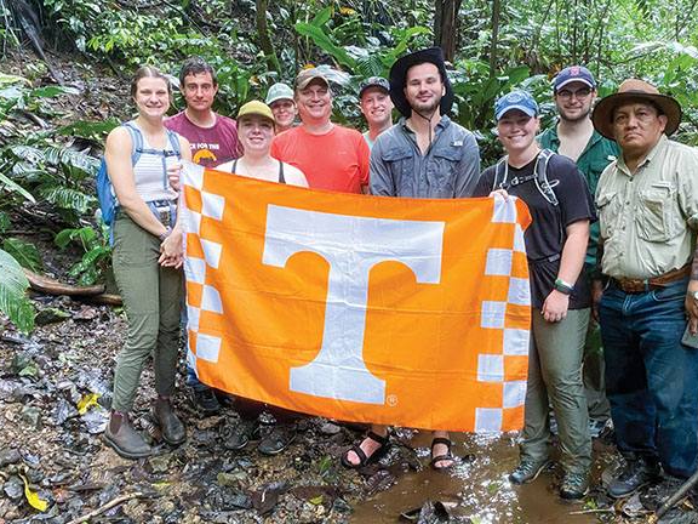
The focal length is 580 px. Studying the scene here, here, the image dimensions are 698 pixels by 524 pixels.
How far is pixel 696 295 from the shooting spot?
2499 mm

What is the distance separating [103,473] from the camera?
3.15 meters

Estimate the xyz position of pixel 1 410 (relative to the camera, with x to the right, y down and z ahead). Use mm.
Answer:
(-1963, 843, 3441)

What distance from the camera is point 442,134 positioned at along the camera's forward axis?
314cm

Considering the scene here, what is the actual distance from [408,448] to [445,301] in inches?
44.3

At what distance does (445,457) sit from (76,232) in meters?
3.44

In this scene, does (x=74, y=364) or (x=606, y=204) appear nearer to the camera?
(x=606, y=204)

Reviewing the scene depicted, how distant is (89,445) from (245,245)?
1437mm

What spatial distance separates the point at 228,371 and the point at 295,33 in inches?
236

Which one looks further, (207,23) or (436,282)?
(207,23)

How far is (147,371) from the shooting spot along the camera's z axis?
4.17 m

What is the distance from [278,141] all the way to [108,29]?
5693 millimetres

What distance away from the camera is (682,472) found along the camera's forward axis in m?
2.75

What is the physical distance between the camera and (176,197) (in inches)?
129

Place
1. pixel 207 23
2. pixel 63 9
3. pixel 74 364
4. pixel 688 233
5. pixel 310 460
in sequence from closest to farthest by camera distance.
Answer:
pixel 688 233 < pixel 310 460 < pixel 74 364 < pixel 63 9 < pixel 207 23

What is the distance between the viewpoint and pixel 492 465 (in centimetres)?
336

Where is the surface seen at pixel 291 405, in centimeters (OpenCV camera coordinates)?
(-30, 77, 313)

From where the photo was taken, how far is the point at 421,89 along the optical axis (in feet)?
9.96

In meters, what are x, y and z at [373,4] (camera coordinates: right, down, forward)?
(0.43, -4.33, 9.71)

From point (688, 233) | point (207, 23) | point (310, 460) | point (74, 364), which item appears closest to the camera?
point (688, 233)

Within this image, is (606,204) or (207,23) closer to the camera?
(606,204)

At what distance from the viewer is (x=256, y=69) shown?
738 centimetres

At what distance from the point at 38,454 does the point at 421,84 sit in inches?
112
